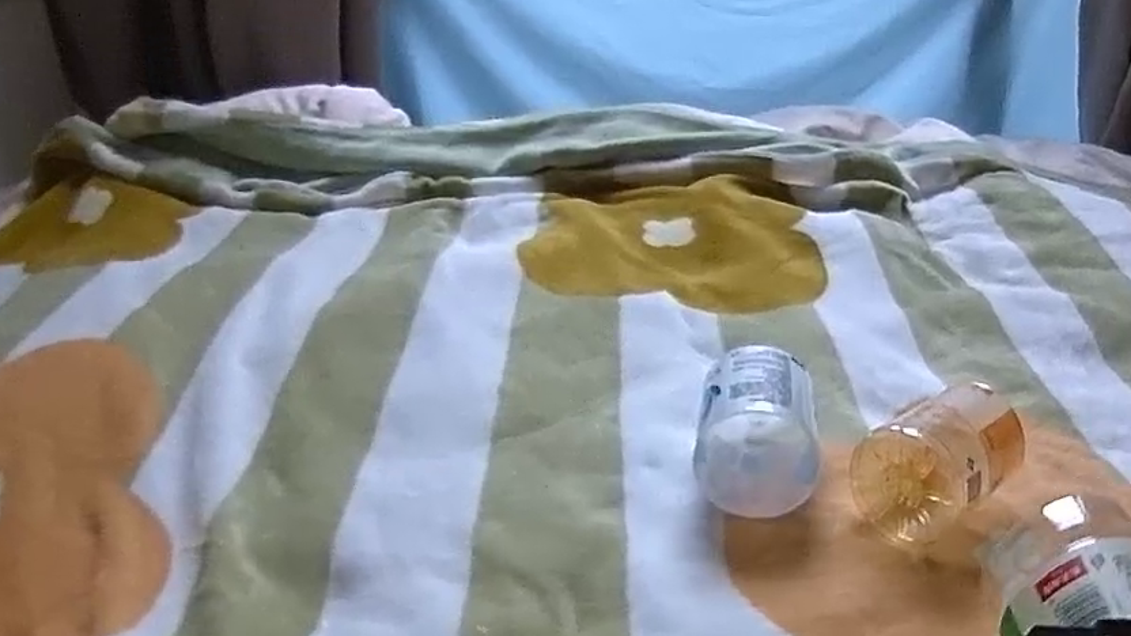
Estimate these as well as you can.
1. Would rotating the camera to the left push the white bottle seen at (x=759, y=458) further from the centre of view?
yes
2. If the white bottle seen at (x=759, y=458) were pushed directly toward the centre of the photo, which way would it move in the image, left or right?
left
